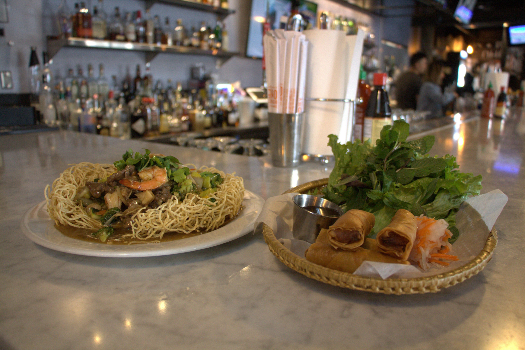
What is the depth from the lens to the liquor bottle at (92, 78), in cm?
295.1
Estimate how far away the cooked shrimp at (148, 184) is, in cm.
72.9
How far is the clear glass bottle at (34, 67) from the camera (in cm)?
268.4
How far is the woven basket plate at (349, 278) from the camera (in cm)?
48.7
